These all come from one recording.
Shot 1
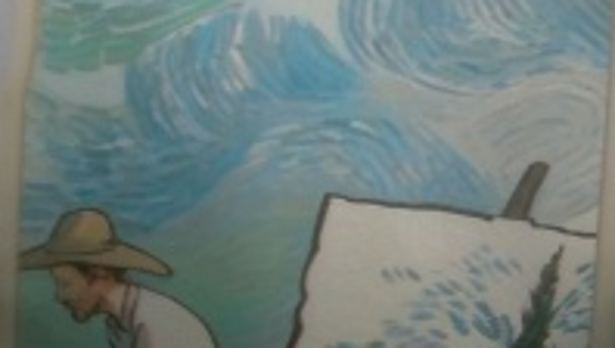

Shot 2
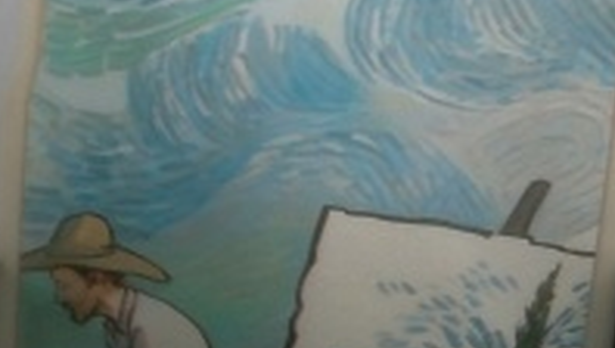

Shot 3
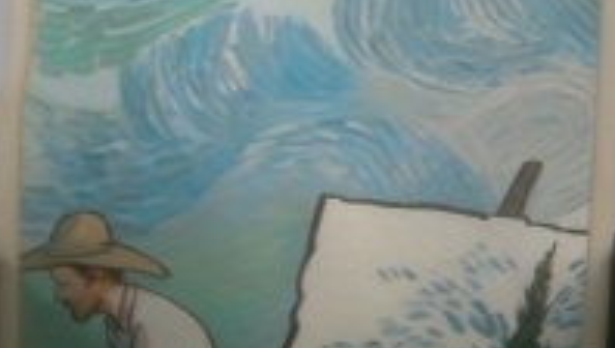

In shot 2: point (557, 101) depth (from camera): 0.082 m.
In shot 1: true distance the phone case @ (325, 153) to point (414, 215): 0.013 m.
